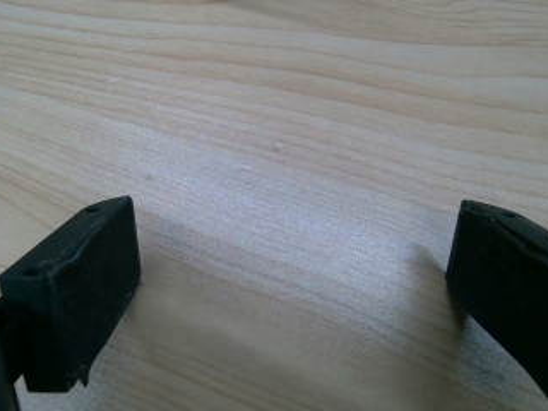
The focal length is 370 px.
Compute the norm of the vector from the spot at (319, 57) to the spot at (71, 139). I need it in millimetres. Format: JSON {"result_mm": 91}
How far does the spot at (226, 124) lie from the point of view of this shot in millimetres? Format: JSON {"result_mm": 122}
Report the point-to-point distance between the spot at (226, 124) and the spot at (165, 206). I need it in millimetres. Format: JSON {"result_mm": 35}
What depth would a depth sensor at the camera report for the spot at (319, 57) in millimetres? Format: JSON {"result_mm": 137}
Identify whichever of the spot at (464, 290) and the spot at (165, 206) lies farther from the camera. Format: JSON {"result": "spot at (165, 206)"}
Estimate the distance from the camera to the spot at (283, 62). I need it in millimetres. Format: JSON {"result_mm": 135}
